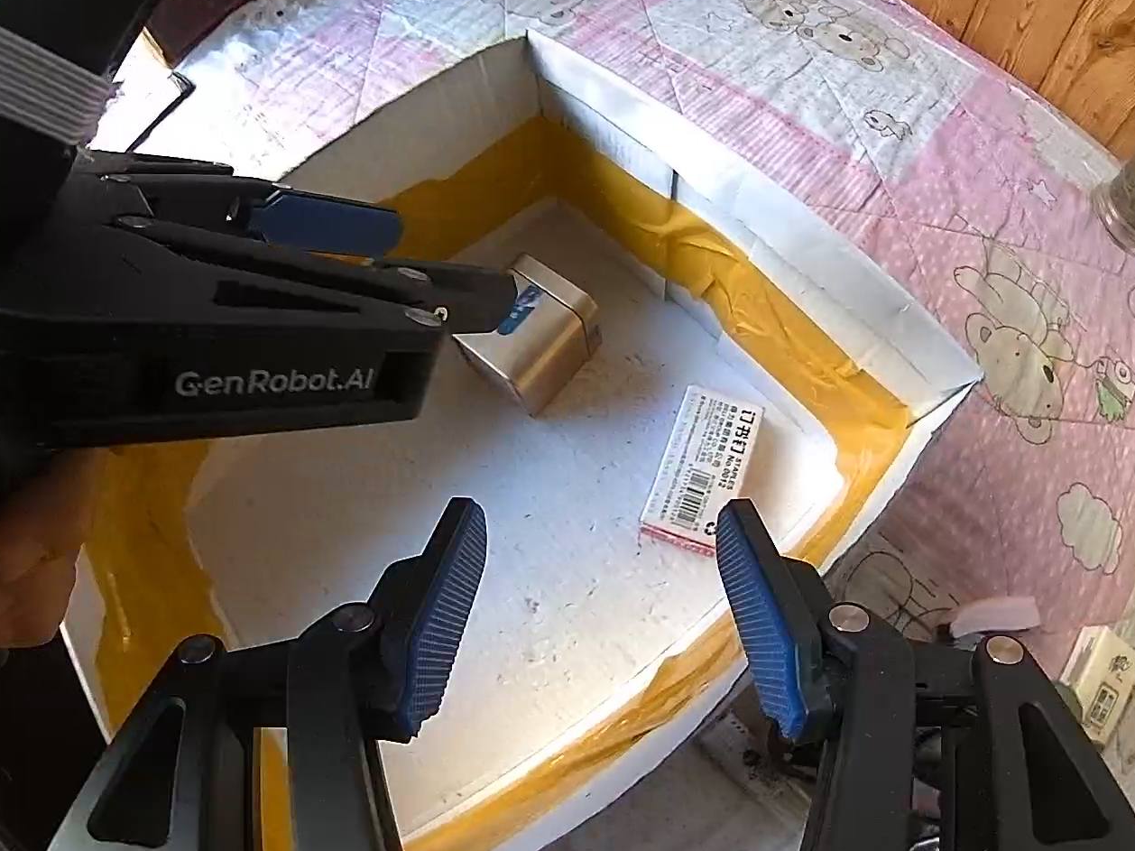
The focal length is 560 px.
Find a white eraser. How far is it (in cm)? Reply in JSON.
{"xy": [992, 612], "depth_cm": 20.9}
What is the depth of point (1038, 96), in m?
0.370
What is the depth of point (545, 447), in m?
0.268
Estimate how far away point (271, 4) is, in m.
0.476
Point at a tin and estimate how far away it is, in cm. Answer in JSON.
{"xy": [546, 343], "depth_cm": 24.8}
